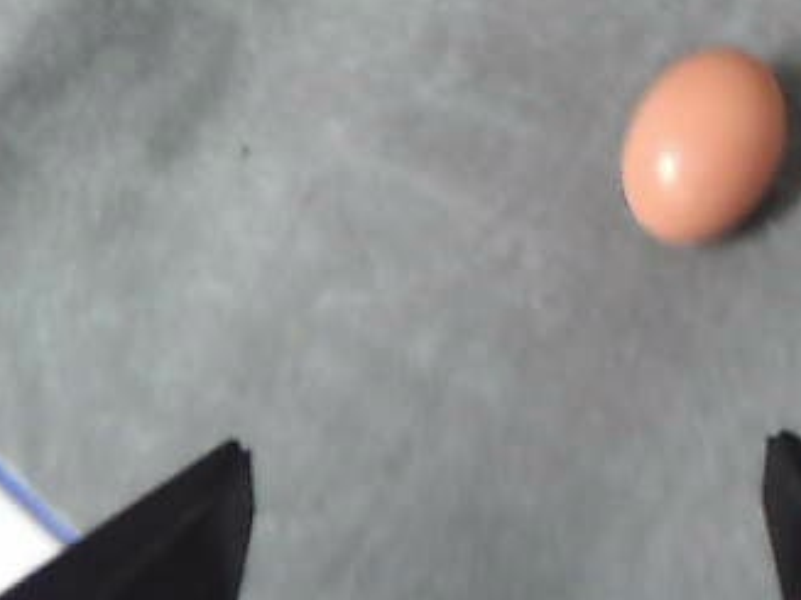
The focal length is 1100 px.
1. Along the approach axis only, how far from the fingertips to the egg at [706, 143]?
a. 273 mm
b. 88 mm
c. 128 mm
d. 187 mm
d. 187 mm
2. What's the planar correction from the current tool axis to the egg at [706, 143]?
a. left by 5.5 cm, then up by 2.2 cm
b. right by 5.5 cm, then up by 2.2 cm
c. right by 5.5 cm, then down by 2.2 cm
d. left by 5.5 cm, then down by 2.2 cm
c. right by 5.5 cm, then down by 2.2 cm
